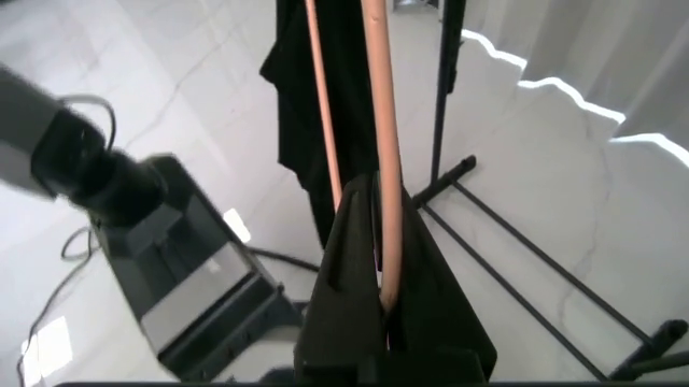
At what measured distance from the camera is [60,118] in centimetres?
35.3

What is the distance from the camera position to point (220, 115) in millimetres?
1562

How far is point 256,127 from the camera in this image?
4.882 ft

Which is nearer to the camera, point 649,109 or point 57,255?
point 649,109

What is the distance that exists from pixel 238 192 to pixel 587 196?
1.226m

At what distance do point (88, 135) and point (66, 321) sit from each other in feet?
3.815

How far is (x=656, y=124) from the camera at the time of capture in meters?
1.146

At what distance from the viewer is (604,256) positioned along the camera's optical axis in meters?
1.032

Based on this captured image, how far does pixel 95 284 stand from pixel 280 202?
0.724 meters

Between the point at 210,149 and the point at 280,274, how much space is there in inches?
26.01

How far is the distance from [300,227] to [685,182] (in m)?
1.259

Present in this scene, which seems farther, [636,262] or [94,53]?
[94,53]

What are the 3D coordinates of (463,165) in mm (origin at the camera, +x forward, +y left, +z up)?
(1236, -434, 105)

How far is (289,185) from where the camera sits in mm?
1317

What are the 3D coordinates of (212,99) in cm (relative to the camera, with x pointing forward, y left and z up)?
(162.6, 60.4, 44.6)

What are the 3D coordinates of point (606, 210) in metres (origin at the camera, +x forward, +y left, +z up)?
(1.102, -0.853, -0.051)

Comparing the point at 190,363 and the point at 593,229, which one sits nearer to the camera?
the point at 190,363

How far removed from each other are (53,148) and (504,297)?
1085 mm

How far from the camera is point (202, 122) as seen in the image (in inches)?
61.61

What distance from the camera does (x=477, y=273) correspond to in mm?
1071

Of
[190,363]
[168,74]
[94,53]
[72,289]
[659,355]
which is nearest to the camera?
[190,363]

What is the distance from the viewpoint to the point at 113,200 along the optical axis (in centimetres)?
42.1

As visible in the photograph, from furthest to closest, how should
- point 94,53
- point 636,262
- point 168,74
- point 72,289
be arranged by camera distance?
point 94,53 > point 168,74 > point 72,289 > point 636,262
